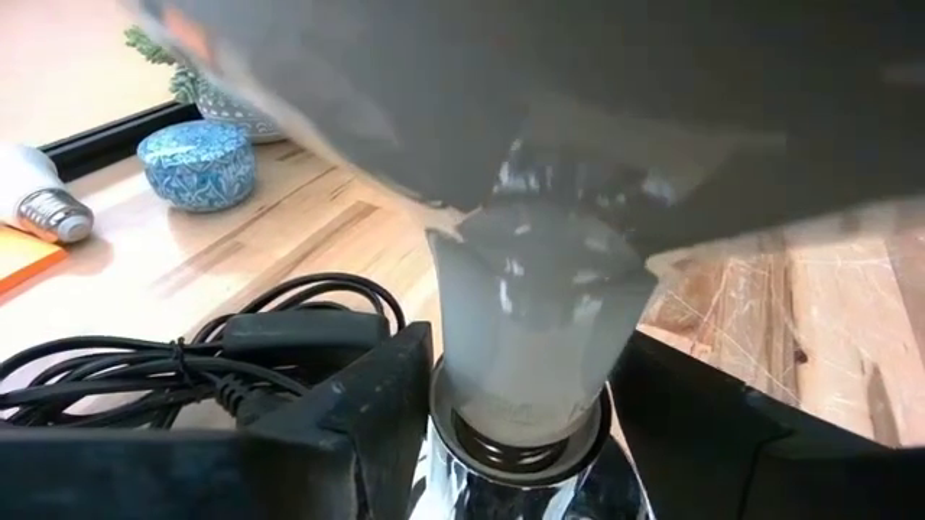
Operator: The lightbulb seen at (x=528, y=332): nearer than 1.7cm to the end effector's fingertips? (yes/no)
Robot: No
